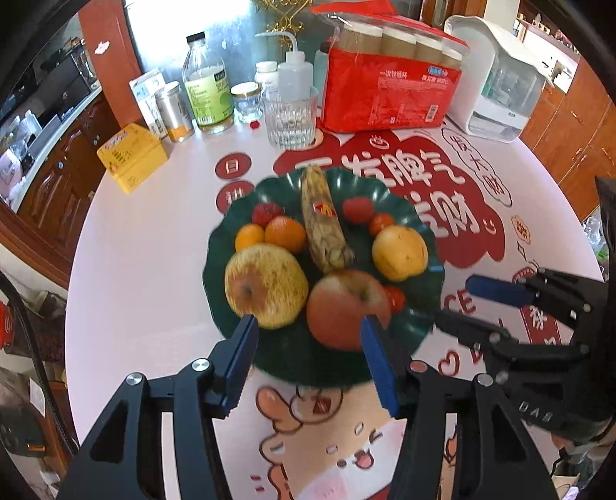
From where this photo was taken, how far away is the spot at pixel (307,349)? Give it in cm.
Looks like 19.9cm.
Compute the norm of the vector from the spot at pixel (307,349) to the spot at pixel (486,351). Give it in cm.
Looks like 14.6cm.
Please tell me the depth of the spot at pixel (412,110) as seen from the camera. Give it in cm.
Roughly 33.0cm.
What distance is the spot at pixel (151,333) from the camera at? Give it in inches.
About 8.3in from the camera.
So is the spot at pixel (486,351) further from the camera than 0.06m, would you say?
yes
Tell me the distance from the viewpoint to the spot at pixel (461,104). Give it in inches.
About 13.7in.
